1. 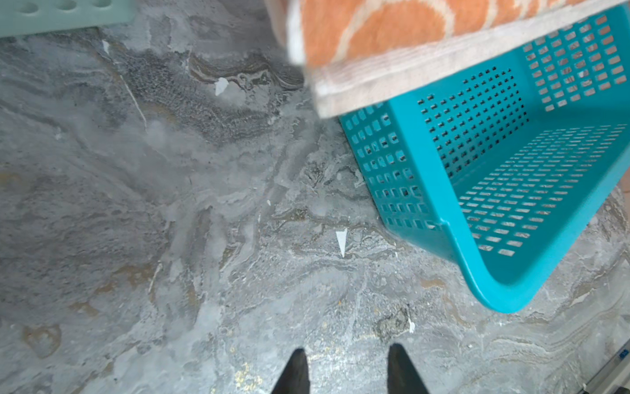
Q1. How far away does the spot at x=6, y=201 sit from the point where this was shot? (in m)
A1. 0.161 meters

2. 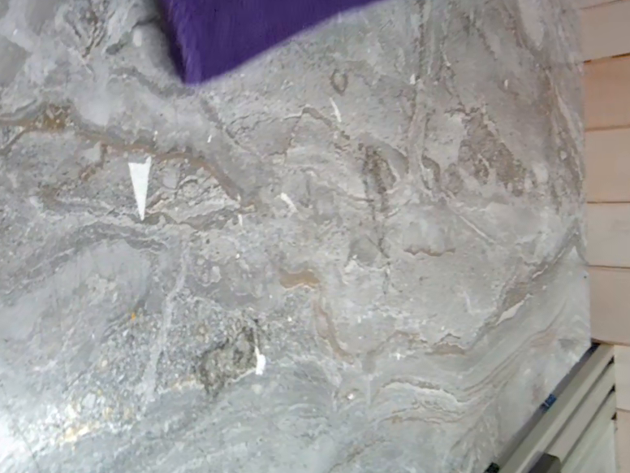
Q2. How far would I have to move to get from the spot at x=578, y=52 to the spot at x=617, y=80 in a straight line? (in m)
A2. 0.091 meters

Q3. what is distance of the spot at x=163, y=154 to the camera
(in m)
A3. 0.186 meters

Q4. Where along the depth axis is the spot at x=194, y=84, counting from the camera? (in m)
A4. 0.196 meters

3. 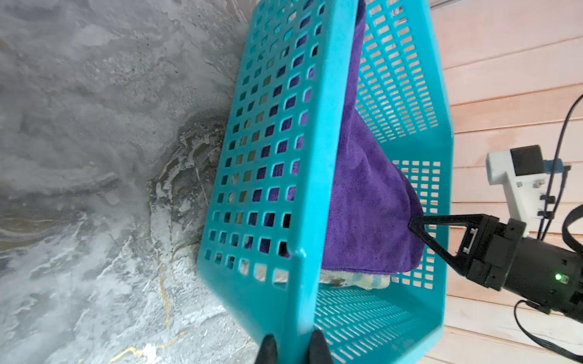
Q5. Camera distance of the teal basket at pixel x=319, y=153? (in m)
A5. 0.097 meters

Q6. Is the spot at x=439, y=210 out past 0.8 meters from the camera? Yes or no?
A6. no

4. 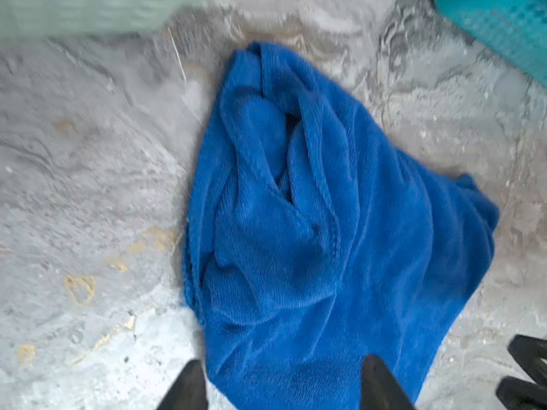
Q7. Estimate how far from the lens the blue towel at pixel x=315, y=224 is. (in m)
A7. 0.229 meters

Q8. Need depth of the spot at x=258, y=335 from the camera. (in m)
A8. 0.230 meters

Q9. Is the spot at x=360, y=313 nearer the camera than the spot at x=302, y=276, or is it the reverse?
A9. the spot at x=302, y=276

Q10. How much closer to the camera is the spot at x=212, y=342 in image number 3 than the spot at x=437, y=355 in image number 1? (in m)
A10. 0.072 meters

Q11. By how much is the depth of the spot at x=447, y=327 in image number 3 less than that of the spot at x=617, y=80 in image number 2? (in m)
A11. 0.097 meters

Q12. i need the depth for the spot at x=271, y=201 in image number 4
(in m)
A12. 0.217 meters

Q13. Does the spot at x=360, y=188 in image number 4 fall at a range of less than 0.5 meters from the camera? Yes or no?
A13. yes

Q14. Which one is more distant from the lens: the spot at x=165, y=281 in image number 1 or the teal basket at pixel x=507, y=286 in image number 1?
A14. the spot at x=165, y=281 in image number 1

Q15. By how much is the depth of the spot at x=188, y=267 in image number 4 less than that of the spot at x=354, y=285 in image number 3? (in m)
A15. 0.115 meters

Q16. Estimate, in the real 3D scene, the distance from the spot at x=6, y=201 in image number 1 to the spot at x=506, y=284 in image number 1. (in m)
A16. 0.251 meters

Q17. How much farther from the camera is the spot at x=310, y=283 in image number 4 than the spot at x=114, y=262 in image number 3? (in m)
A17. 0.076 meters

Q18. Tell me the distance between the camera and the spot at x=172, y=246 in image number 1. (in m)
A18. 0.185 meters

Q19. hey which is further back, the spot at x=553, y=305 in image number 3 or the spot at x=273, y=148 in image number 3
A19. the spot at x=553, y=305 in image number 3

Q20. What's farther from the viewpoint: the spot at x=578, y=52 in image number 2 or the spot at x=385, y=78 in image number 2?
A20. the spot at x=578, y=52 in image number 2

